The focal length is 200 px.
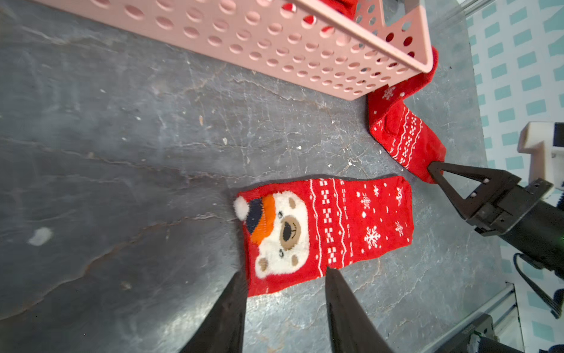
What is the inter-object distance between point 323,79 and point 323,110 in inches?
1.49

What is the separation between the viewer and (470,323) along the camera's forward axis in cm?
34.2

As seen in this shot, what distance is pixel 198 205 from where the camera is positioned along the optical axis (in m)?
0.141

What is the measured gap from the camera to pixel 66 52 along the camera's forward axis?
4.45 inches

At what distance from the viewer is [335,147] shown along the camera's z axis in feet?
0.719

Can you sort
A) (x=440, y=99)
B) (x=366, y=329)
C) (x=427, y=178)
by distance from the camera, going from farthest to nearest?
(x=440, y=99), (x=427, y=178), (x=366, y=329)

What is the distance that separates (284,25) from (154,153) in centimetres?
11.1

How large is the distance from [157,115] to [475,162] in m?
0.627

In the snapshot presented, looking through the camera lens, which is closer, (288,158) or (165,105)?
(165,105)

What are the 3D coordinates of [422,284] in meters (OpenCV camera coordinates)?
(0.195, 0.139, 0.280)

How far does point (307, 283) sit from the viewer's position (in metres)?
0.182

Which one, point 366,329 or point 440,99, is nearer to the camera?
point 366,329

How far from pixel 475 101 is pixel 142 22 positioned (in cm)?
72.8

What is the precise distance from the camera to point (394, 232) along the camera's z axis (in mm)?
248

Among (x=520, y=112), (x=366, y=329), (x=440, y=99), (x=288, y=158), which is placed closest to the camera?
(x=366, y=329)

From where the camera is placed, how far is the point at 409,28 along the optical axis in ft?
0.616

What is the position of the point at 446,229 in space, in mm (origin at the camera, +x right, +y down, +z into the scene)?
(277, 83, 338)

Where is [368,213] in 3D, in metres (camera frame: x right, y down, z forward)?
(0.099, 0.038, 0.229)

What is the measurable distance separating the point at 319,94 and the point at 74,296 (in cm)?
23.0

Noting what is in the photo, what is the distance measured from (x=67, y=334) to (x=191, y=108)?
0.133 m

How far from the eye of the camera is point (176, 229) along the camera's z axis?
13.3 cm

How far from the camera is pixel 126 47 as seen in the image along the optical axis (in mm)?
128
